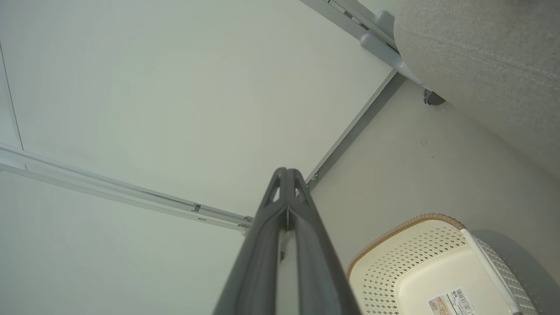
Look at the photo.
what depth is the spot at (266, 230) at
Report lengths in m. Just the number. 0.073
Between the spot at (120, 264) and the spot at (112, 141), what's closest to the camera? spot at (120, 264)
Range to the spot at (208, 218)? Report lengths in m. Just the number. 0.998
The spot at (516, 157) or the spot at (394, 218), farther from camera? spot at (394, 218)
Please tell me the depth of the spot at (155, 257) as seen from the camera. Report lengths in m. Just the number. 0.775
